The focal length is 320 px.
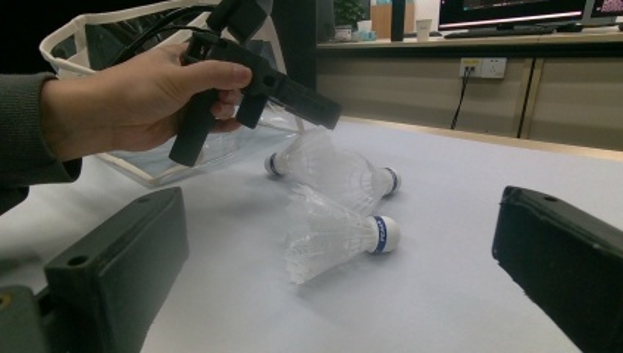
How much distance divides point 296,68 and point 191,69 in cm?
120.7

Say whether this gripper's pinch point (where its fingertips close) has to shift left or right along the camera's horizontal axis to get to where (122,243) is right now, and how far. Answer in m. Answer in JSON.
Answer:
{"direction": "left", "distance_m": 0.046}

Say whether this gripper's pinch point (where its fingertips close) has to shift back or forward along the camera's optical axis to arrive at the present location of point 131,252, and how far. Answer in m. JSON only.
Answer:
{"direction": "back", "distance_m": 0.048}

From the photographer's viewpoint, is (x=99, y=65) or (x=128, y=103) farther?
(x=99, y=65)

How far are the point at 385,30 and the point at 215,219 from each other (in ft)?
6.778

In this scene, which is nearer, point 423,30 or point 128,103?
point 128,103

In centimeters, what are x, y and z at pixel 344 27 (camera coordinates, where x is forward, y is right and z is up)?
(204.5, 22.1, 96.3)

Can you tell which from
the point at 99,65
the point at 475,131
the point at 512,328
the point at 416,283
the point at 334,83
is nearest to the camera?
the point at 512,328

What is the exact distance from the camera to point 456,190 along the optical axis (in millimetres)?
305

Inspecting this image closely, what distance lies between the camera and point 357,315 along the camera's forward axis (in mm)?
181

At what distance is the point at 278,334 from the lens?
0.173 meters

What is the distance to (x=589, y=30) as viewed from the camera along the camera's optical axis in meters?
1.273

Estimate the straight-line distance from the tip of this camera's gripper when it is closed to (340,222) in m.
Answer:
0.088

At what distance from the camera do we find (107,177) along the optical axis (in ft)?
1.292

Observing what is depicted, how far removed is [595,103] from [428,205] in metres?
1.308

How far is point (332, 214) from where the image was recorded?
0.200 meters

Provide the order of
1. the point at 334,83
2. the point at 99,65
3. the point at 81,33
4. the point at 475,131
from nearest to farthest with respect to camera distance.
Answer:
the point at 81,33
the point at 99,65
the point at 475,131
the point at 334,83

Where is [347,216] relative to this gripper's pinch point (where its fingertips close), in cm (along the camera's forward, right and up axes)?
(9.5, 1.5, -1.8)

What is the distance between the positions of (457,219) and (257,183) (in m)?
0.203

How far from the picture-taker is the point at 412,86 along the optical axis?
1539 millimetres

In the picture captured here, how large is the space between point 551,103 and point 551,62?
0.155 m

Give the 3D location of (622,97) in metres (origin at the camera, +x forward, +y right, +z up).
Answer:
(1.105, 1.086, 0.275)

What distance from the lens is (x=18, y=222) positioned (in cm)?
30.6

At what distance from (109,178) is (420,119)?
57.47 inches

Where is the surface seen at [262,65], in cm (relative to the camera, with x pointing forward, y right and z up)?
(24.6, -3.7, 8.6)

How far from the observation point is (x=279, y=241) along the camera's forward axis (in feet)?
0.821
